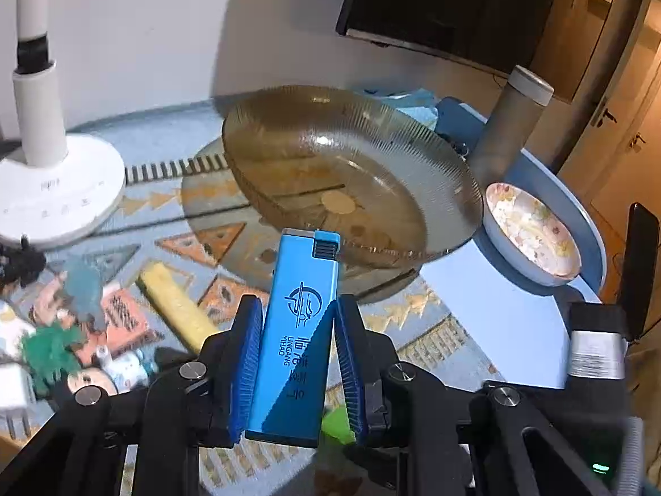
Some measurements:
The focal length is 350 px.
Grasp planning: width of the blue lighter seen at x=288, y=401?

20 mm

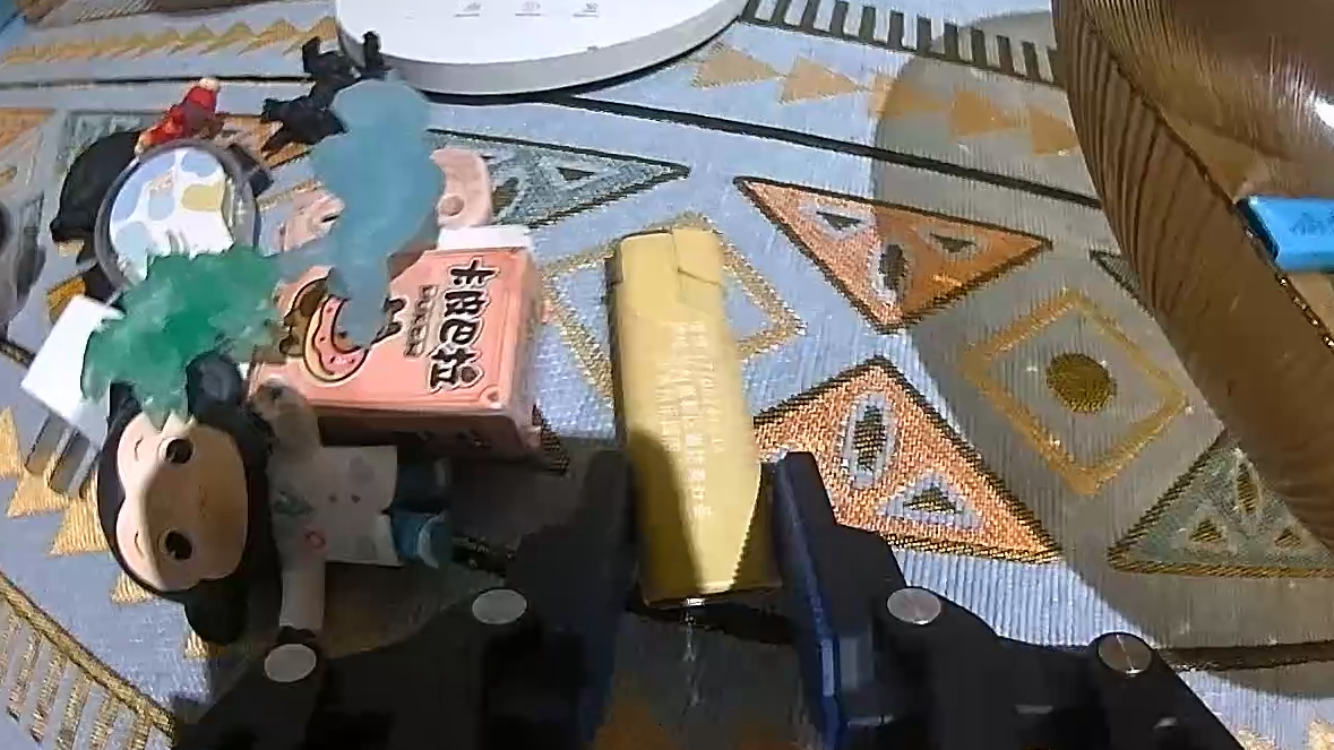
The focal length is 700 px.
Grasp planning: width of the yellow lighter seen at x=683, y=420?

23 mm

